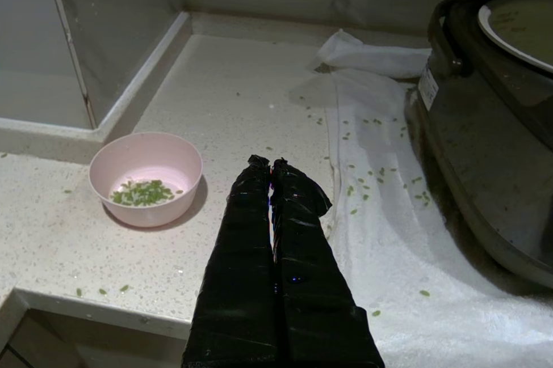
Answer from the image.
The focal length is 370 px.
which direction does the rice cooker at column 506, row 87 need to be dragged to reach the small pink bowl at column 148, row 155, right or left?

left

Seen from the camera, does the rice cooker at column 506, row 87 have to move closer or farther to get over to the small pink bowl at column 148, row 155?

farther

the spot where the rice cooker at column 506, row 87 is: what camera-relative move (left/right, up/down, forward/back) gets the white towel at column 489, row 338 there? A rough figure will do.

right by 0 cm, up by 21 cm and back by 2 cm

